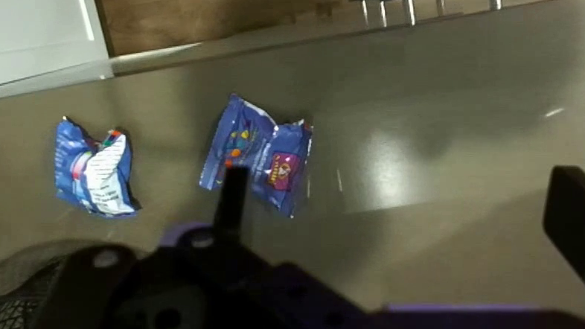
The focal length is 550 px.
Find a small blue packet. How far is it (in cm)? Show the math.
Pixel: (93, 164)
Endpoints: (54, 167), (130, 167)
Size in pixels = 130 - 54 = 76 px
True size ≈ 5.0 cm
Distance = focal length × true size / size in pixels = 550 × 5.0 / 76 = 36.2 cm
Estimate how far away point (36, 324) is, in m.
0.091
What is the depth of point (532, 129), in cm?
37.2
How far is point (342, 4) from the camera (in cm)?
122.1
